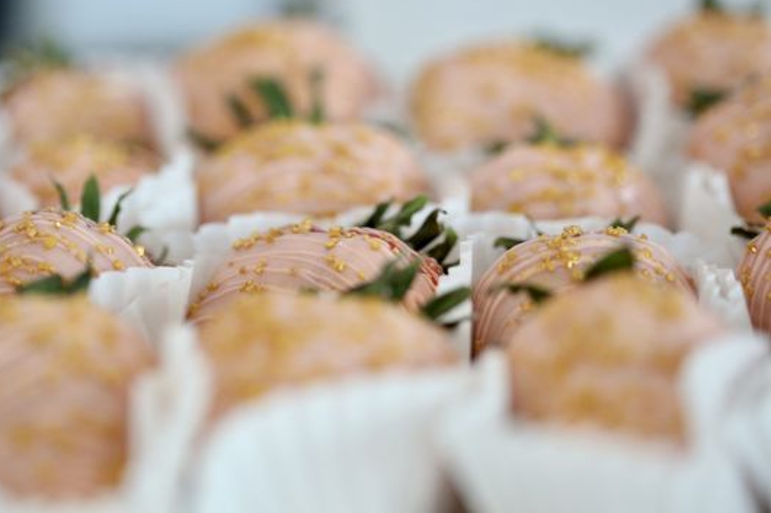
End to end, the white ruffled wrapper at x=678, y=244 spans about 5.2 cm.
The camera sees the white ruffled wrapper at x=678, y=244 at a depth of 33.9 cm.
